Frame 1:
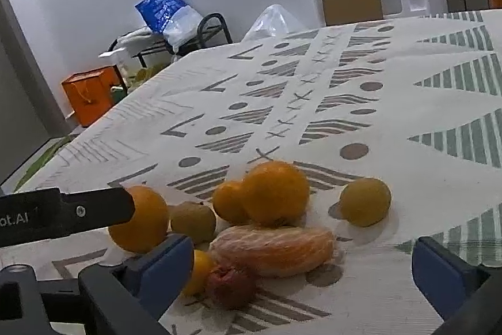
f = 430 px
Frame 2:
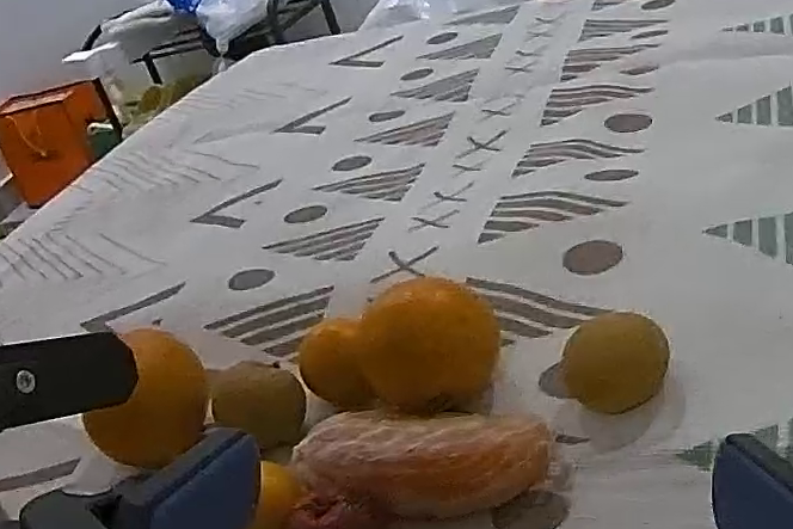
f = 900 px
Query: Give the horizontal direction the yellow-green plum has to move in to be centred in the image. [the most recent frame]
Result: Left.
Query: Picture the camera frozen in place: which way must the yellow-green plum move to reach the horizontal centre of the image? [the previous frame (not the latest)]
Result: Left.
